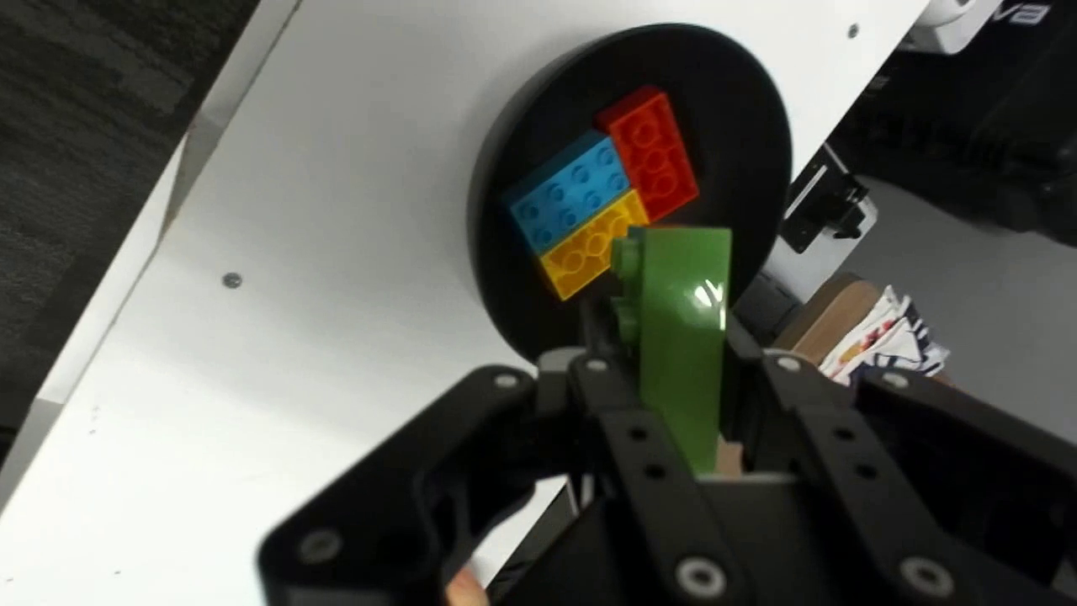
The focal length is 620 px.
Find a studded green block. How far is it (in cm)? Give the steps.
Location: (686, 336)
Endpoints: (628, 346), (723, 352)
Size in the image = √((723 - 628)² + (352 - 346)²) = 95 px
Actual size ≈ 2.3 cm
Distance = focal length · actual size / size in the image = 620 · 2.3 / 95 = 15.0 cm
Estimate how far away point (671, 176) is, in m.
0.321
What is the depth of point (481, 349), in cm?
36.7
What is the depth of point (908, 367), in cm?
68.7
